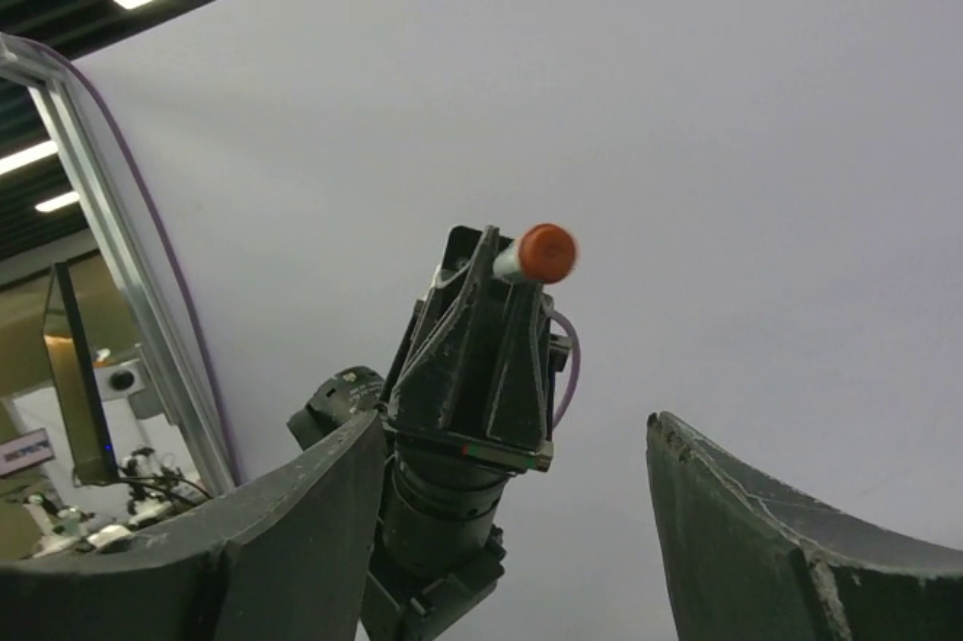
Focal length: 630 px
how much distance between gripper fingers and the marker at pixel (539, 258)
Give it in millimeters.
57 mm
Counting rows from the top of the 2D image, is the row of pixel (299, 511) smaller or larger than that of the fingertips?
larger
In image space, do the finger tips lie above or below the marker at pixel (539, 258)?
below
